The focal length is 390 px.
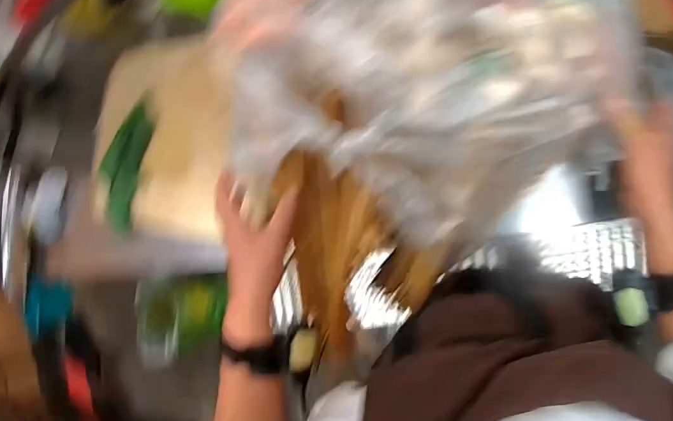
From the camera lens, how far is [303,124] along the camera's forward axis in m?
0.388

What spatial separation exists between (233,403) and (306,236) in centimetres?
19.8

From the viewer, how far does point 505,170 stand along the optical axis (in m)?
0.383

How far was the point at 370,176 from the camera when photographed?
38.2cm

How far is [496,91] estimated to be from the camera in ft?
1.026

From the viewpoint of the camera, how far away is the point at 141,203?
69.3 centimetres

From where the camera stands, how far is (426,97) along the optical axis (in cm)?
33.8

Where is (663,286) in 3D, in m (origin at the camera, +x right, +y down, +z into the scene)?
(0.293, 0.072, 0.262)

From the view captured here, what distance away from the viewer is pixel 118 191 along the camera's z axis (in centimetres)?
70.4

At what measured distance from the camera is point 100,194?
2.393 ft

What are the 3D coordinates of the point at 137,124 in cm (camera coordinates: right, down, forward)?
(-39.5, -16.0, 68.0)

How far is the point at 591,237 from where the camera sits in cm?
108.7

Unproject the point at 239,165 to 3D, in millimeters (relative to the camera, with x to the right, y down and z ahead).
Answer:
(-111, -49, 433)
